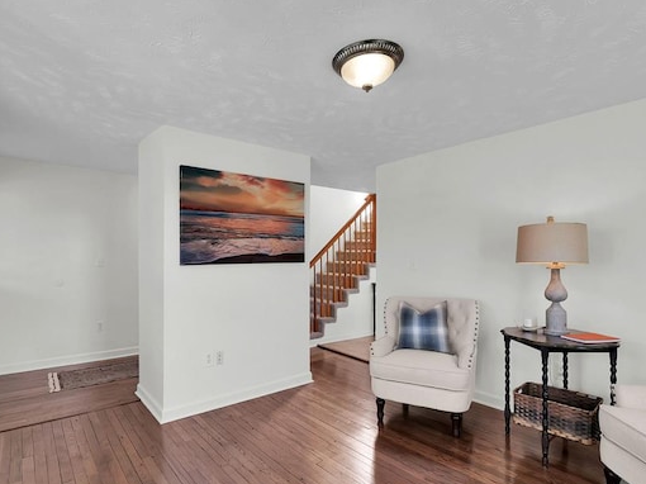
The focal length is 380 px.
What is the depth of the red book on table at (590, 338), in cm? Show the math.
Edges: (561, 337), (619, 338)
Actual span ≈ 36.3 cm
Span in the image = sqrt((619 - 561)^2 + (338 - 337)^2) = 58 px
Depth = focal length * actual span / span in the image = 380 * 36.3 / 58 = 237.8 cm
